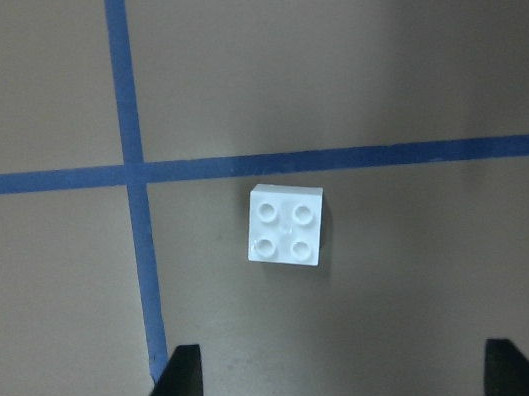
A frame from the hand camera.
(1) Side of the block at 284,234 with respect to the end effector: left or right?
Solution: left
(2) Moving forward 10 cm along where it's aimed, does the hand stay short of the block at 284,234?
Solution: No.
